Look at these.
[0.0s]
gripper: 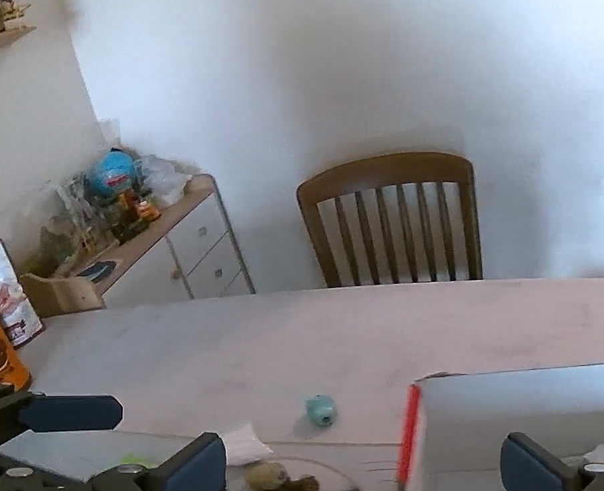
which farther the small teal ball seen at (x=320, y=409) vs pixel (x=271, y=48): pixel (x=271, y=48)
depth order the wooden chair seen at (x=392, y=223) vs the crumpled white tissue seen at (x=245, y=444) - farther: the wooden chair
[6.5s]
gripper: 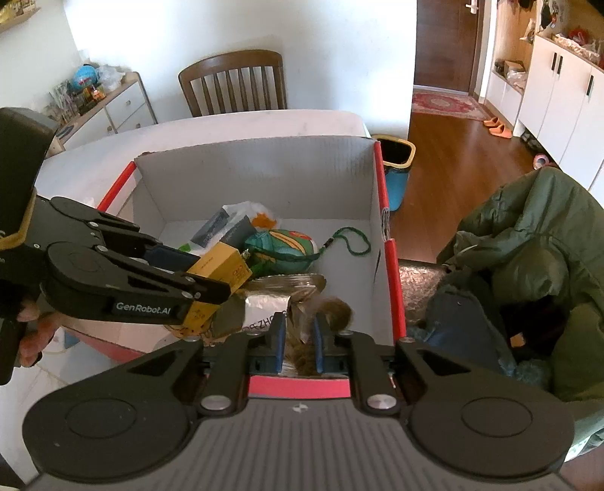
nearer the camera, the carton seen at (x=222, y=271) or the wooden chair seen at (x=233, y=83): the carton
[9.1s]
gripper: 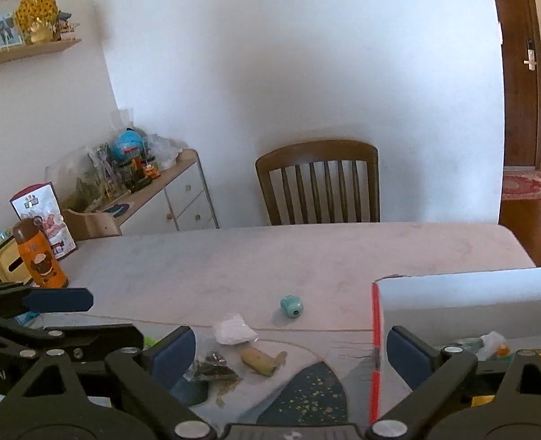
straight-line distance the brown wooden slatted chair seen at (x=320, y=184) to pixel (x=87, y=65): 1133 mm
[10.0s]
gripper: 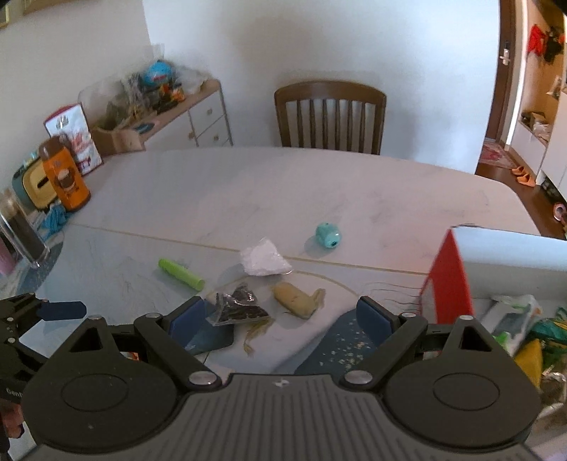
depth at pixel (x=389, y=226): 368 mm
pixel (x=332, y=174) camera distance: 472 mm
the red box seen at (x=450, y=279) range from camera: 193 mm
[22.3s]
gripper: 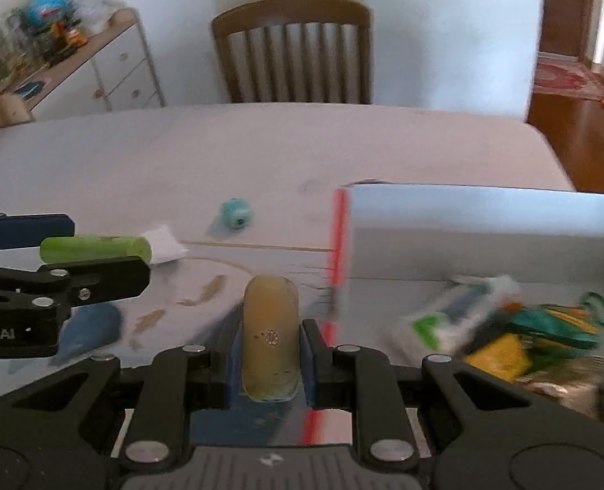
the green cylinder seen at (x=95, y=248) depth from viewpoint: 191 mm
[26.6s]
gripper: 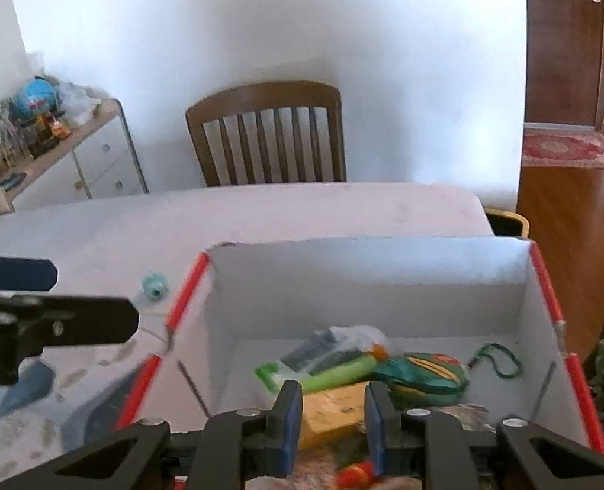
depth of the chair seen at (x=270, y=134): 1285 mm
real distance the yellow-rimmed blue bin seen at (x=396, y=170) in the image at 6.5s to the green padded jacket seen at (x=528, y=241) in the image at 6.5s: 776 mm
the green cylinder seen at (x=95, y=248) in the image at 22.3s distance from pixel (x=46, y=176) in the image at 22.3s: 507 mm
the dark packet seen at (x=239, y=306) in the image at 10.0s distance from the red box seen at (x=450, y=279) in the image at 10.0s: 205 mm
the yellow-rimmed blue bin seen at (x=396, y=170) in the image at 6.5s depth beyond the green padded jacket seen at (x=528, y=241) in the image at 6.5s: 705 mm
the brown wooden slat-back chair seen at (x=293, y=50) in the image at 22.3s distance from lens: 1121 mm
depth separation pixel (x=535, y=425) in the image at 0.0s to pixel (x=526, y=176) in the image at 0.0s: 877 mm
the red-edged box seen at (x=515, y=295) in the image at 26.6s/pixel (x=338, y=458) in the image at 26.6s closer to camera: pixel (x=338, y=458) in the image at 26.6s
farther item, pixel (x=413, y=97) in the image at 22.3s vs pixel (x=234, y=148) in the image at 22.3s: pixel (x=413, y=97) in the image at 22.3s
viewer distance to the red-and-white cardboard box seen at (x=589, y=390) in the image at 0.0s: 317 mm
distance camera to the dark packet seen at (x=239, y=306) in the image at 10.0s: 265 mm
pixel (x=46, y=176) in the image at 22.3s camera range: 577 mm
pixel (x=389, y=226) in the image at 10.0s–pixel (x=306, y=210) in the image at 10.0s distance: 131 mm
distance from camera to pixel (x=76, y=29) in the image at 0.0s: 1383 mm
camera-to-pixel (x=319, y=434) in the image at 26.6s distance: 275 mm
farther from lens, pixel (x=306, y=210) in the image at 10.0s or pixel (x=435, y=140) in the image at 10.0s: pixel (x=435, y=140) in the image at 10.0s
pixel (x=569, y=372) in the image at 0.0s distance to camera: 319 mm
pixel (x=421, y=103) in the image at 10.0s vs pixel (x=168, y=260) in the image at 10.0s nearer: pixel (x=168, y=260) in the image at 10.0s
